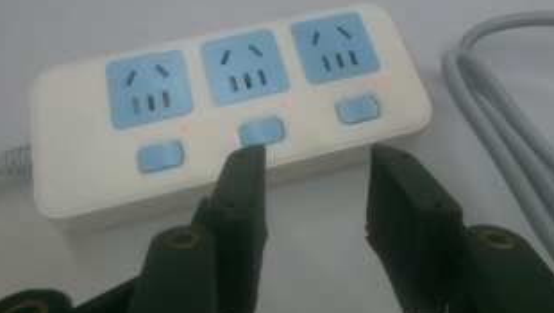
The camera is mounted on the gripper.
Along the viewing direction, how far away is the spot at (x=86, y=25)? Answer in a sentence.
The spot at (x=86, y=25) appears at a camera distance of 21.4 centimetres.

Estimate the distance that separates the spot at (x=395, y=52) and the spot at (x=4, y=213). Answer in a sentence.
A string stretched from the spot at (x=395, y=52) to the spot at (x=4, y=213) would measure 19.2 centimetres.

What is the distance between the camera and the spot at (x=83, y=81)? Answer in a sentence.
Seen from the camera, the spot at (x=83, y=81) lies at a depth of 16.8 centimetres.

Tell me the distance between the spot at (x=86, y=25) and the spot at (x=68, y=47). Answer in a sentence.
The distance separating the spot at (x=86, y=25) and the spot at (x=68, y=47) is roughly 1.6 centimetres.

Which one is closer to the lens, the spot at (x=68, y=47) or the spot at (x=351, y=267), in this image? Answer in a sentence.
Between the spot at (x=68, y=47) and the spot at (x=351, y=267), the one more in the foreground is the spot at (x=351, y=267).

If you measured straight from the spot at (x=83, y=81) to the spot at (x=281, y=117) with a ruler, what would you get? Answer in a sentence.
The segment joining the spot at (x=83, y=81) and the spot at (x=281, y=117) has a length of 8.7 centimetres.

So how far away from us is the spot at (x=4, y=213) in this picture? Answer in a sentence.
The spot at (x=4, y=213) is at a depth of 17.6 centimetres.

